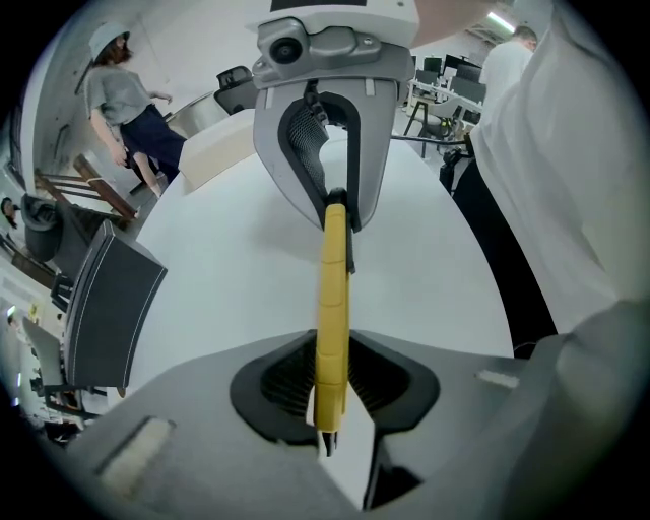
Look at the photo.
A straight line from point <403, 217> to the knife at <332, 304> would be 13.3 centimetres long.
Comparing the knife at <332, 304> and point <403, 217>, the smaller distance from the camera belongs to the knife at <332, 304>.
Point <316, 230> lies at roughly 15.7 centimetres from the camera.
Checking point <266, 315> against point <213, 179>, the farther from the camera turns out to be point <213, 179>.
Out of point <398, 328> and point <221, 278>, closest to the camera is point <398, 328>.
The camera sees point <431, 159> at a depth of 143.6 centimetres.
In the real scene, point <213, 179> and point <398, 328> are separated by 37.4 centimetres, point to point.
